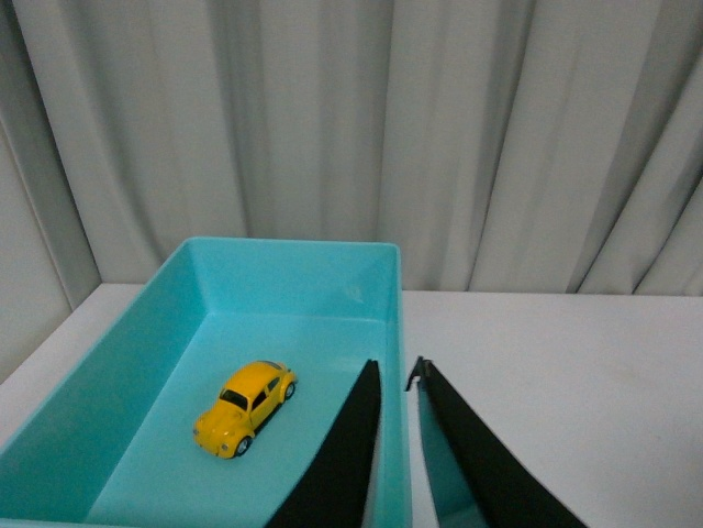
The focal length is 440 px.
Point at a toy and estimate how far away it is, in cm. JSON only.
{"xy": [259, 387], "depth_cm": 38.0}
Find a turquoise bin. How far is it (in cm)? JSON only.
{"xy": [108, 455], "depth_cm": 34.8}
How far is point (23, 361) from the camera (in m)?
0.48
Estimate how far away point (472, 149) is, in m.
0.47
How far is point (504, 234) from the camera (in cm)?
52.9
